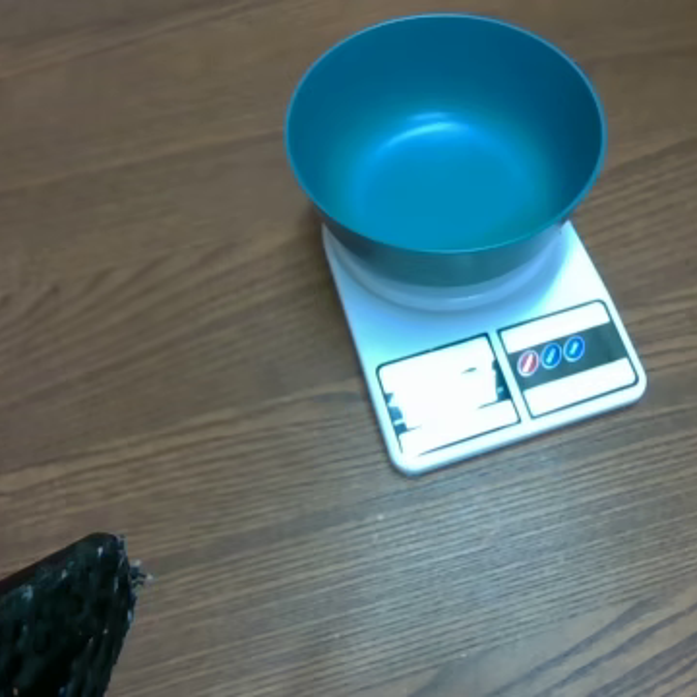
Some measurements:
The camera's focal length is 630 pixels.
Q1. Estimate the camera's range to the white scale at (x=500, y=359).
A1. 0.358 m.

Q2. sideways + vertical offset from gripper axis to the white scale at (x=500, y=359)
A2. Move the gripper 0.034 m to the right and 0.090 m down.

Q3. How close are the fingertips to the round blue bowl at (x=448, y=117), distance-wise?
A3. Approximately 0.357 m.

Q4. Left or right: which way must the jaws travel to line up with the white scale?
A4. Going by the photo, right.

